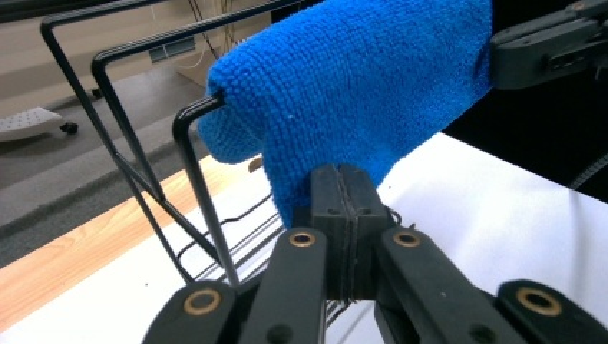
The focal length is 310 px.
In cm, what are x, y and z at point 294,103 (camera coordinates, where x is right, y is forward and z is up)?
(-0.3, 10.7, 2.4)

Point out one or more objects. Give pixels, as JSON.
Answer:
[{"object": "cloth", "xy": [359, 92]}]

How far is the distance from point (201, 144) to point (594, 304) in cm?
140.3

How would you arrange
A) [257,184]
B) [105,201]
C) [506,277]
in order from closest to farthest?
[506,277] → [257,184] → [105,201]

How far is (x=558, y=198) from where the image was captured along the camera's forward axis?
417 mm

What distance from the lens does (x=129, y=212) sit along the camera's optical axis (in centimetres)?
41.0

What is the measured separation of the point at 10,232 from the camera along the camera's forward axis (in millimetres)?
1079

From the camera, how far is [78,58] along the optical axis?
110.3cm

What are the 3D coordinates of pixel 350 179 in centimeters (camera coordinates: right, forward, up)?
(1.4, 9.4, -0.2)

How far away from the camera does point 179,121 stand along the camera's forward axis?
81 mm

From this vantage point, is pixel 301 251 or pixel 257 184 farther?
pixel 257 184

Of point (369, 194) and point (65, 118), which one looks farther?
point (65, 118)

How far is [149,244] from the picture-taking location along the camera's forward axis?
35.2 centimetres

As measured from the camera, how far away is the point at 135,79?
6.207 feet

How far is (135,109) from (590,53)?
1.850 m

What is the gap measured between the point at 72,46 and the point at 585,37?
54.08 inches

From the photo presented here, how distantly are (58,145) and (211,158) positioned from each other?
1.359 m

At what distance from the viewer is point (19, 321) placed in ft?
0.950
